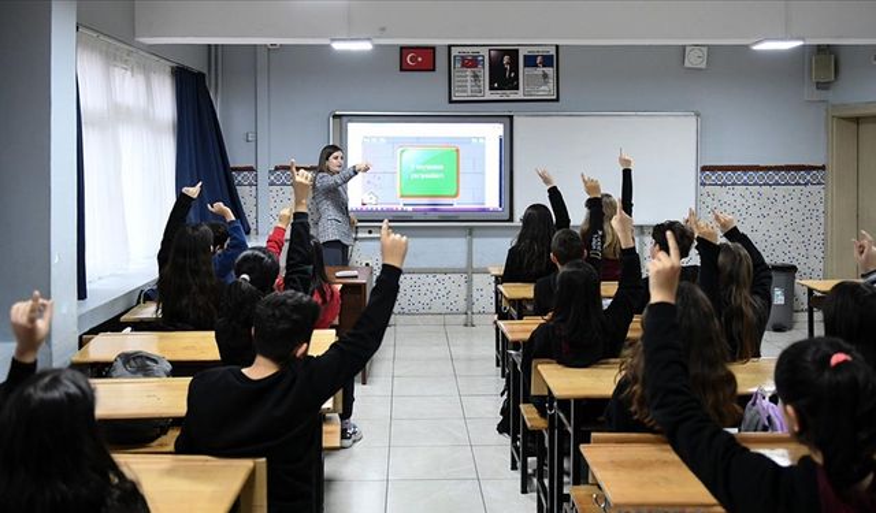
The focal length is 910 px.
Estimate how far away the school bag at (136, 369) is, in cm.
328.1
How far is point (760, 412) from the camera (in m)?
2.85
